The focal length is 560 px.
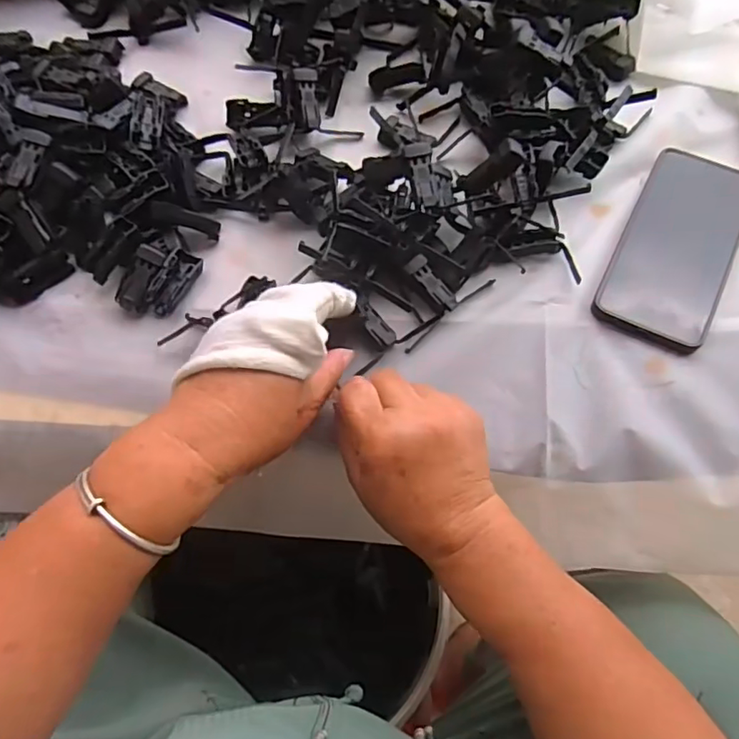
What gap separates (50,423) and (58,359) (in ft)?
0.14

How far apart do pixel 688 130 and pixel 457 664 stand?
476 mm

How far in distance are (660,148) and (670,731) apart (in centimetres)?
40.7

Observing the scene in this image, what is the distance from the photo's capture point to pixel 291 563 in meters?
0.50

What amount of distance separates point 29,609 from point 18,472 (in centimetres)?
16.8

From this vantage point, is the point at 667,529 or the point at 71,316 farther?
the point at 71,316

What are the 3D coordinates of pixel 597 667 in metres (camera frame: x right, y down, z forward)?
(0.120, 0.157, 0.277)

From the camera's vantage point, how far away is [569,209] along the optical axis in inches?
17.06

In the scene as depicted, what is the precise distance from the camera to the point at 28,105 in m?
0.42

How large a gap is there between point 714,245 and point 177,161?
0.40 meters

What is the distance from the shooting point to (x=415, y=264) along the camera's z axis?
0.39 meters

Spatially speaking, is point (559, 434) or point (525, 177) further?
point (525, 177)

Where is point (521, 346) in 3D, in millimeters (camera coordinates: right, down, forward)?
(105, -14, 377)

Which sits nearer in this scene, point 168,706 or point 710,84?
point 168,706

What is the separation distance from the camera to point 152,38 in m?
0.53

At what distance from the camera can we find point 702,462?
337mm

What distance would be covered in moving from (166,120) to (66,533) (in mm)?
345

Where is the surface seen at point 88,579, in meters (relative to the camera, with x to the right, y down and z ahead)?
(-0.129, 0.098, 0.260)

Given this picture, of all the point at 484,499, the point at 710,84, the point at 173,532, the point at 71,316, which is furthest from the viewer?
the point at 710,84

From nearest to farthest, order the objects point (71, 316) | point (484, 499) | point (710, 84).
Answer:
point (484, 499)
point (71, 316)
point (710, 84)

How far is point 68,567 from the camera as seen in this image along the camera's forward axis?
256mm

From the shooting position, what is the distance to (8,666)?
0.24m

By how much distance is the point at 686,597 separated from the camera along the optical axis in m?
0.38
